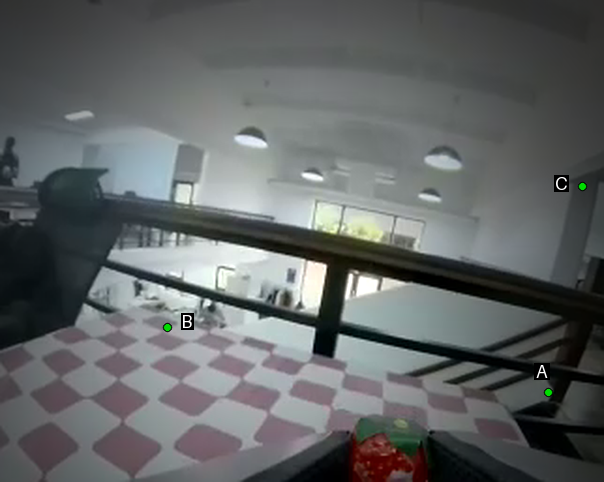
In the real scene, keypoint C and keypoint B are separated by 390.8cm, point to point.
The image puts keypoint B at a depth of 69.4cm.
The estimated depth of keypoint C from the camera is 225.7cm.
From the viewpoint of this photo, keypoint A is 150.2cm away.
